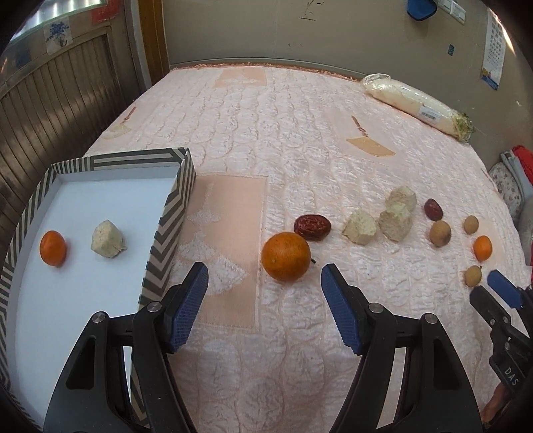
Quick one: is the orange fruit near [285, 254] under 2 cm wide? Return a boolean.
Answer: False
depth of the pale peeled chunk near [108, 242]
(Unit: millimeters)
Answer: 129
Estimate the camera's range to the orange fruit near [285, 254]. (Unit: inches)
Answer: 4.7
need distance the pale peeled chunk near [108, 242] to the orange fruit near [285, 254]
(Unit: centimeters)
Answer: 13.8
